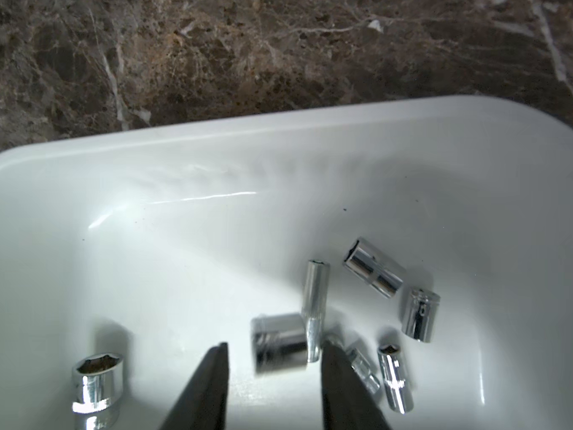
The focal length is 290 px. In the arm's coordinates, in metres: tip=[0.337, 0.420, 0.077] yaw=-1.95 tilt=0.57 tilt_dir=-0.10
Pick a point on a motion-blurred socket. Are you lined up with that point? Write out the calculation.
Motion-blurred socket: pixel (278, 328)
Spot straight below the gripper: (291, 306)
Offset right in the picture ≈ -0.008 m
Offset up in the picture ≈ -0.011 m
Picture right, in the arm's axes = (cos(yaw), sin(yaw)) = (cos(-1.95), sin(-1.95)) = (-0.370, -0.929)
Picture up, in the arm's axes = (-sin(yaw), cos(yaw)) = (0.929, -0.370)
Move = offset right * picture right + offset up * picture up = -0.008 * (-0.370, -0.929) + (-0.011) * (0.929, -0.370) = (-0.007, 0.012) m
New position = tip + move = (0.337, 0.420) + (-0.007, 0.012) = (0.330, 0.432) m
Length of the move = sqrt((-0.007)^2 + 0.012^2) = 0.014 m
Lined up (within 0.02 m)? 0.014 < 0.02, so yes
